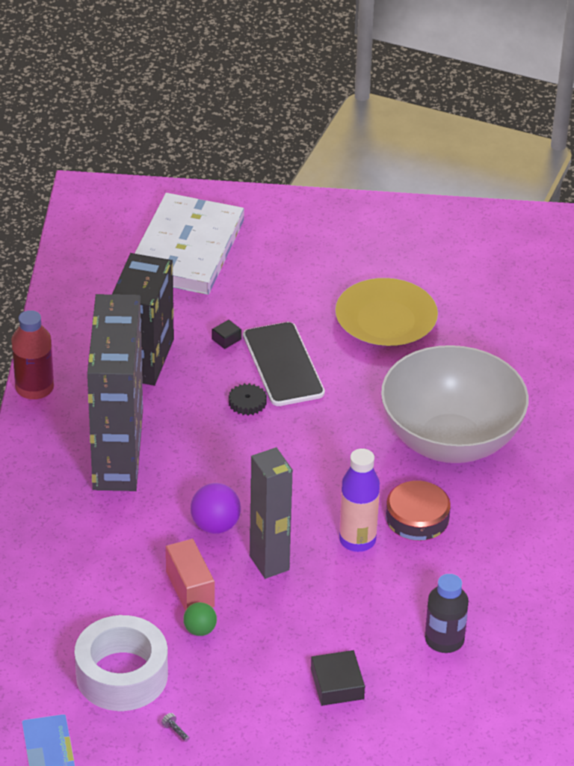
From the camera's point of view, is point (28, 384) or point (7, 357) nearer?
point (28, 384)

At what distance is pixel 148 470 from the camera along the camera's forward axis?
10.966 ft

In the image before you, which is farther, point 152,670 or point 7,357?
point 7,357

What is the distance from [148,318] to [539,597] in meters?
0.66

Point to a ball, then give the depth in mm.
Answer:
[199, 619], 3099 mm

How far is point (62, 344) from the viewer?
3.53 m

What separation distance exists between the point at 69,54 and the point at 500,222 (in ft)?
6.33

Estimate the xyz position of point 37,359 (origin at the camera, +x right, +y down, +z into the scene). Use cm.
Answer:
(-34.2, -3.2, 339.2)

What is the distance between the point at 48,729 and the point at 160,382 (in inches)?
25.02

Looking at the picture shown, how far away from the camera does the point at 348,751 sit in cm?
299.7

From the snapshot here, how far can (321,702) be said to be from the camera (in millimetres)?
3044

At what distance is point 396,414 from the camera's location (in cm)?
339.1

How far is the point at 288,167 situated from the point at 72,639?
2.20m

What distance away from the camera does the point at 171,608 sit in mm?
3161

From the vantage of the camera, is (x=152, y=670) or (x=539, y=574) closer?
(x=152, y=670)

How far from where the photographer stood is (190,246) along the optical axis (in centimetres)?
365.5

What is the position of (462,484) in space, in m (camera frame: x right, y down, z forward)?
(0.237, 0.137, 3.336)

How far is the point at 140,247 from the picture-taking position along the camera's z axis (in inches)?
143.74
